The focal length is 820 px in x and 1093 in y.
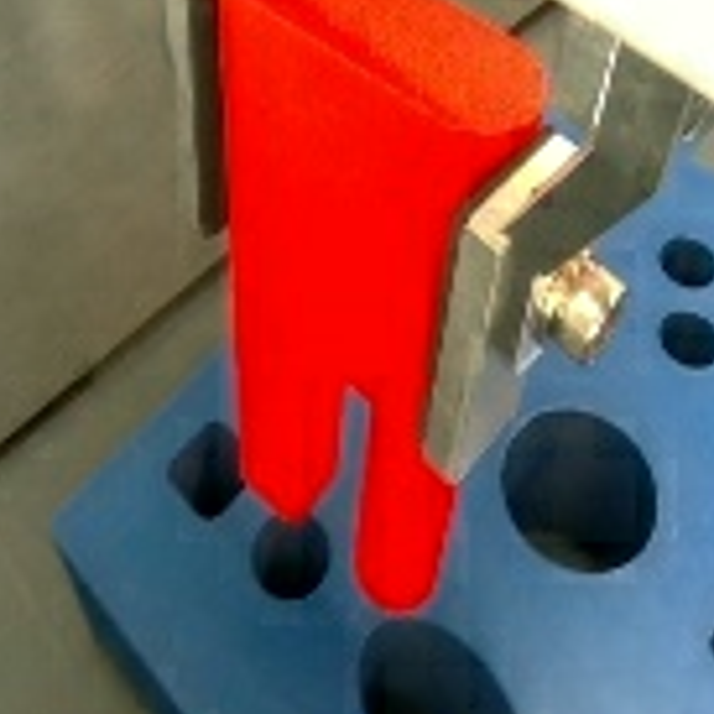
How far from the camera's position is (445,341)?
121 millimetres

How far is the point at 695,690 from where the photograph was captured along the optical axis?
0.667 feet

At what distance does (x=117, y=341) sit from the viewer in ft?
1.057

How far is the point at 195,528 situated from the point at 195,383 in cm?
4.2

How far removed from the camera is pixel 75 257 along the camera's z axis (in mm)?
315

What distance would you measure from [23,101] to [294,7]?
22.0 centimetres

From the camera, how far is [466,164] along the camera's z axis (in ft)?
0.372

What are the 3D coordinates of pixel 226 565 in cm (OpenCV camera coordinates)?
(-3.6, 4.3, 22.2)

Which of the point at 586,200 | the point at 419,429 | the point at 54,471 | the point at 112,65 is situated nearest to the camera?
the point at 586,200

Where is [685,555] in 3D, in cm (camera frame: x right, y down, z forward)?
(8.8, 4.0, 22.3)

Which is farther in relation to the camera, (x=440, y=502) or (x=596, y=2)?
(x=440, y=502)

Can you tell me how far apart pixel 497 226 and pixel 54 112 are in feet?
0.832

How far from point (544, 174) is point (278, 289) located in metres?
0.057

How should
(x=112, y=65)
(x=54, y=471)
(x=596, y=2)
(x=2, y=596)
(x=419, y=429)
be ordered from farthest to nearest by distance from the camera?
(x=112, y=65) > (x=54, y=471) > (x=2, y=596) > (x=419, y=429) > (x=596, y=2)

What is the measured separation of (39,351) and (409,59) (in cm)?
23.0

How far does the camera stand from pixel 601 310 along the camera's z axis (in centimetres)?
10.7

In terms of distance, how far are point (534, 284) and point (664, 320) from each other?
172mm

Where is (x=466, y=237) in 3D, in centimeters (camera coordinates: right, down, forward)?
(1.4, -1.1, 10.8)

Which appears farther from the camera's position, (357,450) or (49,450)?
(49,450)

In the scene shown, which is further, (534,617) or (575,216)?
(534,617)

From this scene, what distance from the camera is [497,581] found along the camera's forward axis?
21.9 centimetres

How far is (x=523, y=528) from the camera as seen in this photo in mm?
279

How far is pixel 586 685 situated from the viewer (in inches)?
8.03
